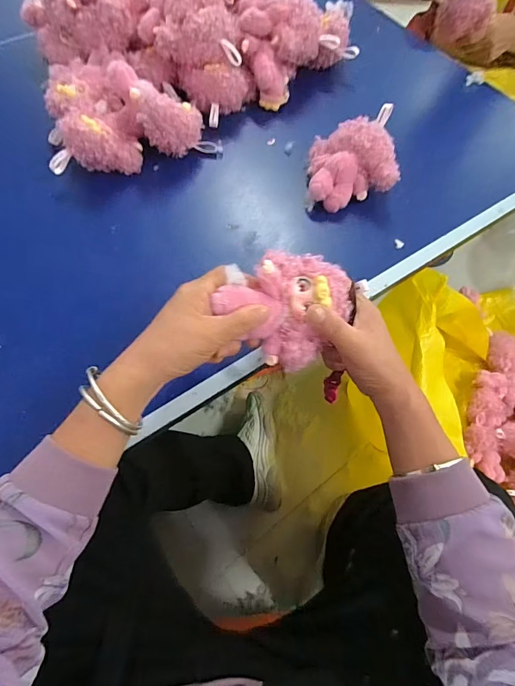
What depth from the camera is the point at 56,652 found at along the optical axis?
442 mm

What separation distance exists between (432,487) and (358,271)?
268 mm

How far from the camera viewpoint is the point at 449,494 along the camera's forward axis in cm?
32.8

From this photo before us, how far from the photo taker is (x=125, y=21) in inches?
20.81

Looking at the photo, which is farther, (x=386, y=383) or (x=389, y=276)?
(x=389, y=276)

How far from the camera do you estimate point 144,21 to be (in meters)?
0.52

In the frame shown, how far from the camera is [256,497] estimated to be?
0.78 metres

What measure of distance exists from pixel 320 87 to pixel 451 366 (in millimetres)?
735

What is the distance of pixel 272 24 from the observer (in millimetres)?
538

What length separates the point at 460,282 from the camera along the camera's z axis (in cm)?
112.2

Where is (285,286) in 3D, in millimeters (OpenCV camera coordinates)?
(26, -53, 345)

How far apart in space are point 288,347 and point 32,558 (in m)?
0.26

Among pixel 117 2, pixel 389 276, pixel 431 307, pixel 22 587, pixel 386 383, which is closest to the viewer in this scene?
pixel 22 587

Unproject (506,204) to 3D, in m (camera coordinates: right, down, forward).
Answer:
(0.348, -0.194, 0.519)

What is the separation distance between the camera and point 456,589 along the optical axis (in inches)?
12.22

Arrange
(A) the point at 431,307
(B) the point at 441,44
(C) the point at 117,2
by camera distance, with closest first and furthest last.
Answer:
(C) the point at 117,2 → (A) the point at 431,307 → (B) the point at 441,44

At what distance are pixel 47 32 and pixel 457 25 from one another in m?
0.73

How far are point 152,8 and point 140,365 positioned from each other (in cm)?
53.5

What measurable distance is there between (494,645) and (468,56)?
975 millimetres

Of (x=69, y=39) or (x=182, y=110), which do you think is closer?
(x=182, y=110)

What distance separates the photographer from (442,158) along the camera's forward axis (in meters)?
0.66

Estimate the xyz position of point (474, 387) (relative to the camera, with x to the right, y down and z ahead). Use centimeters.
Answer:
(54.8, 11.2, 93.8)
